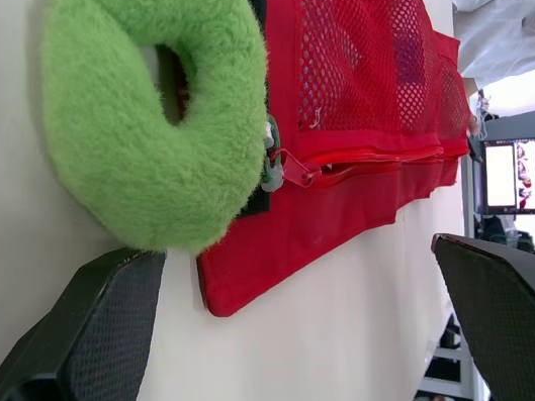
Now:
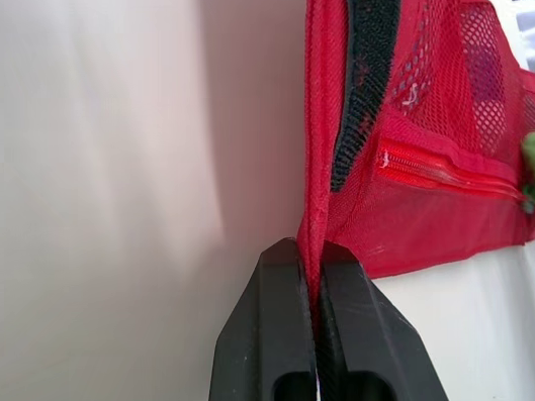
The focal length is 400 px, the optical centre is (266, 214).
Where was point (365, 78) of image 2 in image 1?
moved
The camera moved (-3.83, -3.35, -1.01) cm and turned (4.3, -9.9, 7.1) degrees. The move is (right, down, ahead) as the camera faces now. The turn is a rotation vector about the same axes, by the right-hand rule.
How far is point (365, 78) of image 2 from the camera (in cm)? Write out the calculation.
In image 1: it moved, so can't triangulate
Estimated depth ≈ 8.8 cm
